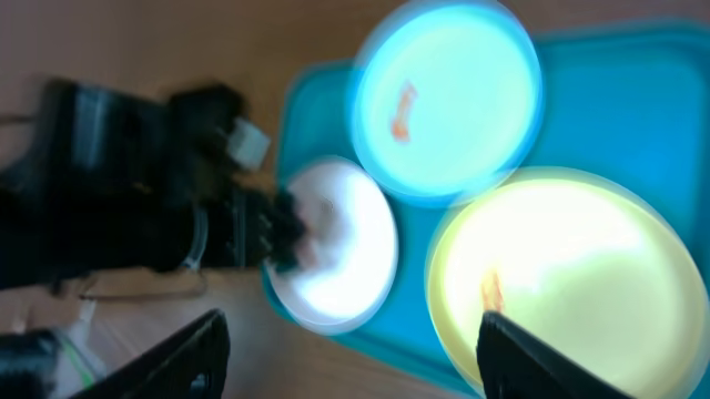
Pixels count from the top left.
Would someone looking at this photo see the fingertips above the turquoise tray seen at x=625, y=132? no
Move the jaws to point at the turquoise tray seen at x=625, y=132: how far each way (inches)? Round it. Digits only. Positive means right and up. (8, 0)
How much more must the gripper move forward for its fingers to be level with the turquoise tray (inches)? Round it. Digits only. 8
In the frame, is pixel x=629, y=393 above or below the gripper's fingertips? below
